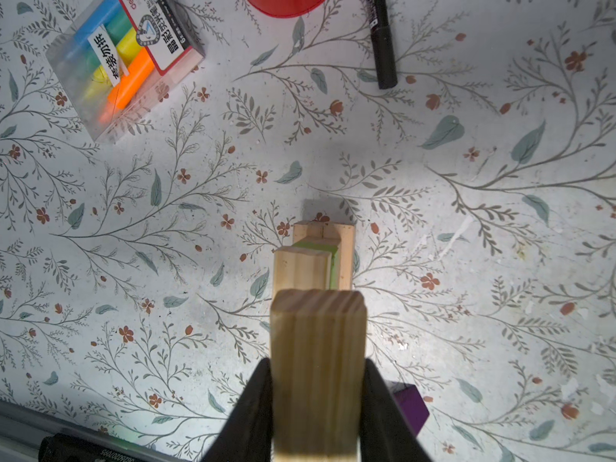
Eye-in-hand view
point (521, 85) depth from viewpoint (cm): 18.5
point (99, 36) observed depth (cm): 24.6
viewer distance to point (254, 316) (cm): 26.3
